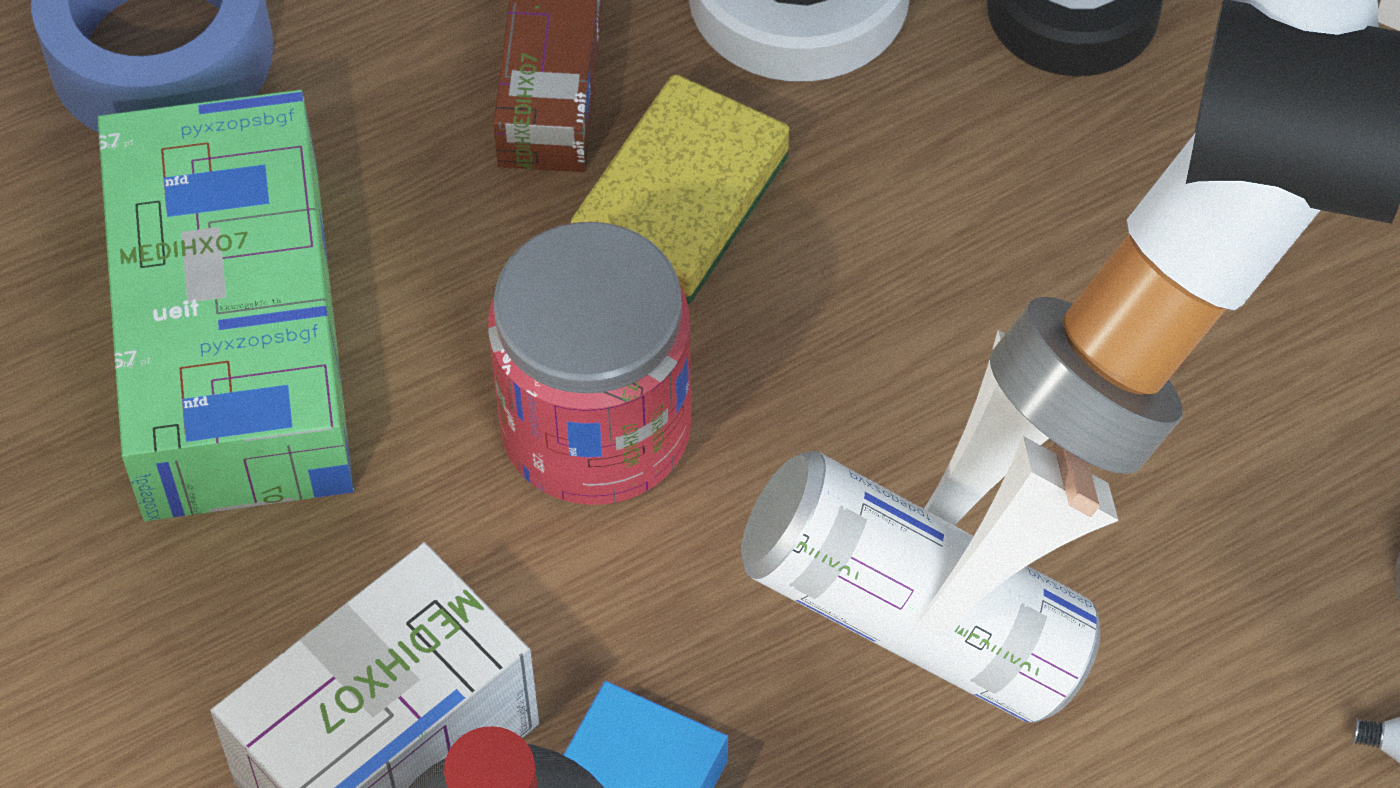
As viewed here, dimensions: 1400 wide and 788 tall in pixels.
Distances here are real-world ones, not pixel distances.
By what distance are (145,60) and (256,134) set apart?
8.2 centimetres

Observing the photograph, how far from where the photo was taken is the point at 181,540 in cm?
143.0

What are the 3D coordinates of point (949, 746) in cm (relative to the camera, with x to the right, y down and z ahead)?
(11.0, 15.5, 137.6)

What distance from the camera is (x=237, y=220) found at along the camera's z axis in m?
1.443

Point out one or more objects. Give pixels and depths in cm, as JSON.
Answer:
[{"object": "sponge", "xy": [690, 176], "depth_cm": 149.8}, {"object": "can", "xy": [897, 573], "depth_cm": 115.0}]

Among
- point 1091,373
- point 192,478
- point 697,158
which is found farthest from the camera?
point 697,158

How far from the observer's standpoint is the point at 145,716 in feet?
4.546

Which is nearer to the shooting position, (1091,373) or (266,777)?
(1091,373)

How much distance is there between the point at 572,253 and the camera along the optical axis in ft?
4.502

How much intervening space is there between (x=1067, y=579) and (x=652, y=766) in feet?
0.708

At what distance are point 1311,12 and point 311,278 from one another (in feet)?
1.752

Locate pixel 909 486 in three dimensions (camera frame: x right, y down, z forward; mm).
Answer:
(97, 43, 1442)

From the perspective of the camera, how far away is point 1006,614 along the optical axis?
1164 millimetres

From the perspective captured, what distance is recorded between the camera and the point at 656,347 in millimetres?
1348

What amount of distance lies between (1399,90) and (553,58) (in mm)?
562

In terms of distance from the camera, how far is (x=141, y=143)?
1465 millimetres

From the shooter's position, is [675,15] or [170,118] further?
[675,15]

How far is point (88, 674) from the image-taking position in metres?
1.396
